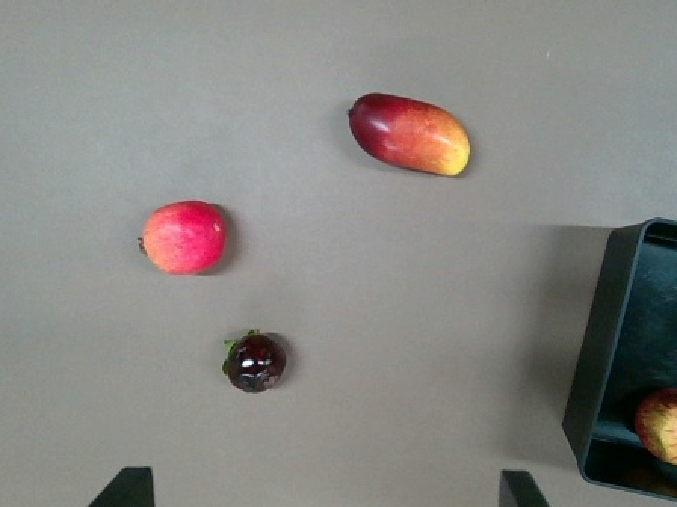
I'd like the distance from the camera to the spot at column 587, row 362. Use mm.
565 mm
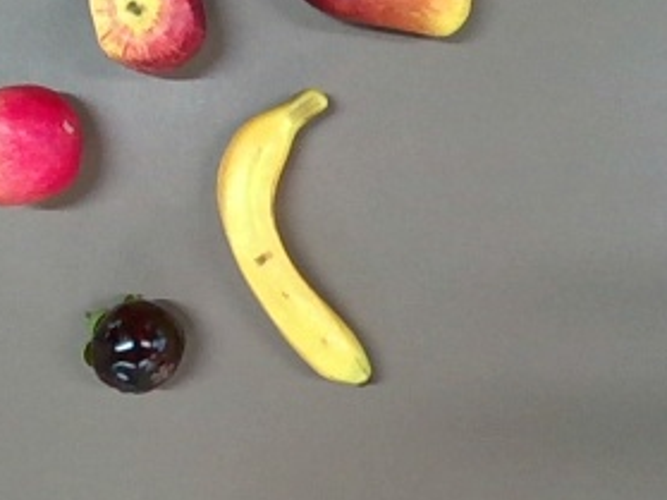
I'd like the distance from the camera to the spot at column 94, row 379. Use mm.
635 mm
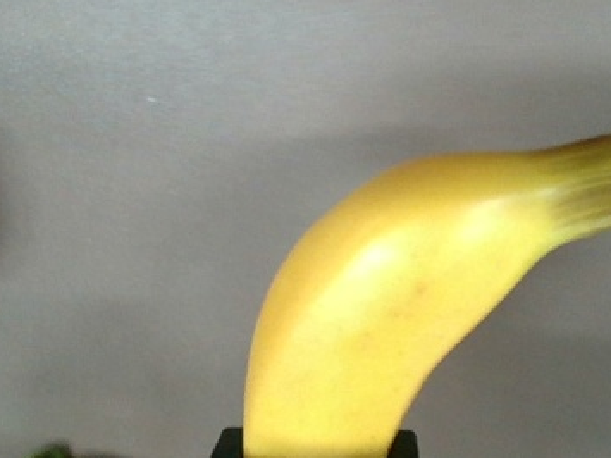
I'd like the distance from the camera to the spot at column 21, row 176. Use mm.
234 mm
